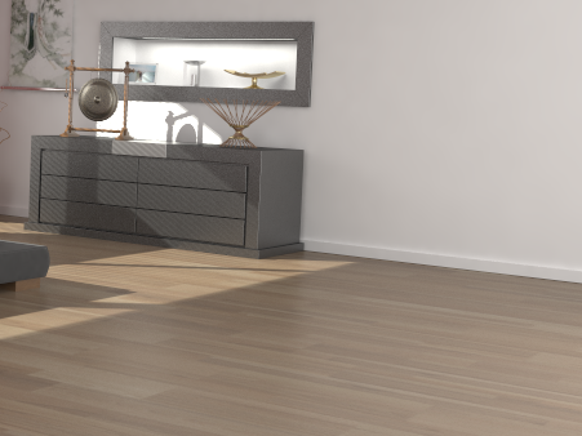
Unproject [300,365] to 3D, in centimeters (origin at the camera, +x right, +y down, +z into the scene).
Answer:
(3, 49, 384)

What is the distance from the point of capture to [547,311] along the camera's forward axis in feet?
17.0

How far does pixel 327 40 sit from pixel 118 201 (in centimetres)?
158

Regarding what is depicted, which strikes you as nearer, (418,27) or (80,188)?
(418,27)

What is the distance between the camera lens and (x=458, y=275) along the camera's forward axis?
20.3ft

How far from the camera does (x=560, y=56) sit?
611 centimetres

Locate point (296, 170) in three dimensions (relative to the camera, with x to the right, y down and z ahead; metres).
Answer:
(0.03, -0.28, 6.75)

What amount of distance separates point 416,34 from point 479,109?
567 mm

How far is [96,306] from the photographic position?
15.5ft

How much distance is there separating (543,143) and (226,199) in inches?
69.7

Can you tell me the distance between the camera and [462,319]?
4.87 m

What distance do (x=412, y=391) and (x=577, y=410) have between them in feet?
1.60

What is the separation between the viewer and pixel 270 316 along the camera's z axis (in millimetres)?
4697

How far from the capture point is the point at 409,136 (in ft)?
21.5

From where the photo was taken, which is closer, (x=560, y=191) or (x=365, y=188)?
(x=560, y=191)

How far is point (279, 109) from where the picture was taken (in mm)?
6945

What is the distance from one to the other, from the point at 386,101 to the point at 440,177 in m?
0.54

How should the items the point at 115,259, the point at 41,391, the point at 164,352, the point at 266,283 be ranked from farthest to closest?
the point at 115,259 → the point at 266,283 → the point at 164,352 → the point at 41,391

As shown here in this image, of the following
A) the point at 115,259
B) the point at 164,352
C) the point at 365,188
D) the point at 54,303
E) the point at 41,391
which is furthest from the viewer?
the point at 365,188

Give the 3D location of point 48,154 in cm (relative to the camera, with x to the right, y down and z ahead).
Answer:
(-153, -40, 712)

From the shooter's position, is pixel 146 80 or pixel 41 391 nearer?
pixel 41 391

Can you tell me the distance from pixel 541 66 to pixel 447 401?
313 cm

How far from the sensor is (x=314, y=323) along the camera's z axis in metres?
4.61
